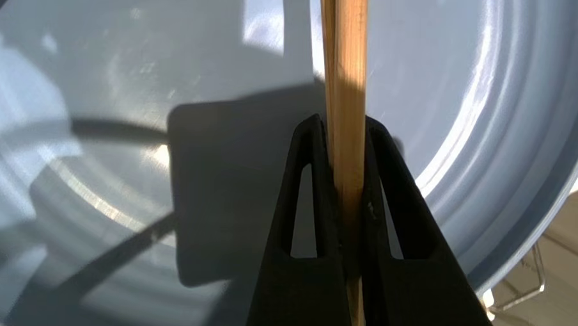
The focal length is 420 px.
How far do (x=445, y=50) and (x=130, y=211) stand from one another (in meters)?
0.124

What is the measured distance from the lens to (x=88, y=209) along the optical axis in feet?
0.469

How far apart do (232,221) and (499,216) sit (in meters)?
0.097

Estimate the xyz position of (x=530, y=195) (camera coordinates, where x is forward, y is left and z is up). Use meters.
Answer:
(0.145, -0.086, -0.011)

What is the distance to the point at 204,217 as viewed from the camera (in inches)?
5.87

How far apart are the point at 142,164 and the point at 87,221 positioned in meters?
0.027

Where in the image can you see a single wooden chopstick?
(346,44)

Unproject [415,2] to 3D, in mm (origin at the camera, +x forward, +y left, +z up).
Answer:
(138, -43, 54)

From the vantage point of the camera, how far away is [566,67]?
142 millimetres

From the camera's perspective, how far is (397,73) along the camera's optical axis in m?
0.145

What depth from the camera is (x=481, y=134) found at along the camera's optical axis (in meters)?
0.153

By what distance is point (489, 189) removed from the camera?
152mm

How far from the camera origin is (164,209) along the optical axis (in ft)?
0.483

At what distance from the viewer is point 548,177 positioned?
5.62 inches

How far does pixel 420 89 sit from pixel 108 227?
0.120m
